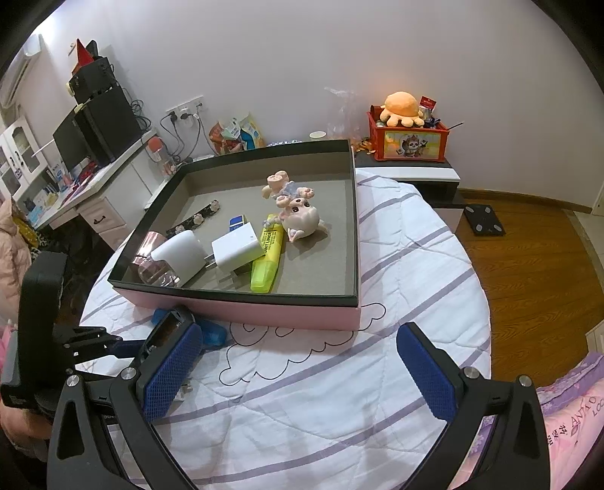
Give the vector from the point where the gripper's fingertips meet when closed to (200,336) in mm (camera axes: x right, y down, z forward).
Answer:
(-51, 3, -23)

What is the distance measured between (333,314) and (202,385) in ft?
0.458

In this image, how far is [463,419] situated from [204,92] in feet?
4.280

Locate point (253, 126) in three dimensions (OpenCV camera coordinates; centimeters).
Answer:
(-21.5, -64.7, 99.2)

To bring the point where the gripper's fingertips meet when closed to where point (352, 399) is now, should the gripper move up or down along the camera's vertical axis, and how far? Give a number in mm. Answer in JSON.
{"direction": "down", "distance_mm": 74}

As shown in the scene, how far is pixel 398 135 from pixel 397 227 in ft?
2.491

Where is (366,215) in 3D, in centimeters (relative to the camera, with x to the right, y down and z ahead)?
(8.3, -5.2, 26.8)

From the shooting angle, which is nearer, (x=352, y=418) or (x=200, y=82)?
(x=352, y=418)

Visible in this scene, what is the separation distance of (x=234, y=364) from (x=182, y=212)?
0.272 metres

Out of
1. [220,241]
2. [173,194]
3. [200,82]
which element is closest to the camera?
[220,241]

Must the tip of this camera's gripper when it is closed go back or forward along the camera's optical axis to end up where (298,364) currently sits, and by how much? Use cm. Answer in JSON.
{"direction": "forward", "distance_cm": 5.4}

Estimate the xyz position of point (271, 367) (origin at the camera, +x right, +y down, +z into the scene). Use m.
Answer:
(-0.022, 0.094, 0.185)

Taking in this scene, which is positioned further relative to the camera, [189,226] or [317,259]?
[189,226]

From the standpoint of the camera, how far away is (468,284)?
0.189 meters

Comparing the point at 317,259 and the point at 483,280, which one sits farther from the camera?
the point at 483,280

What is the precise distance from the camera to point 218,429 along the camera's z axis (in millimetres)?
153

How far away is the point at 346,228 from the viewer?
0.260m

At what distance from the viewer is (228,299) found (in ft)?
0.583

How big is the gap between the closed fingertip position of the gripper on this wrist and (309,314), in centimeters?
4.8

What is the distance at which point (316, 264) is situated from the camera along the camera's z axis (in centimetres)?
23.9

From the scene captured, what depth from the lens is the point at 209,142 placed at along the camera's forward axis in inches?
43.33

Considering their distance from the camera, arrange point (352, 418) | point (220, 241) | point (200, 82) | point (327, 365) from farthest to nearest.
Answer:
point (200, 82)
point (220, 241)
point (327, 365)
point (352, 418)

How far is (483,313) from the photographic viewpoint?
17.0cm

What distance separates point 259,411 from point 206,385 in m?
0.058

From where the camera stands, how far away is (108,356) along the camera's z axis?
21.0cm

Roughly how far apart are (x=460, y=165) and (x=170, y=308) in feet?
4.825

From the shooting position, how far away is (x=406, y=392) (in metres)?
0.147
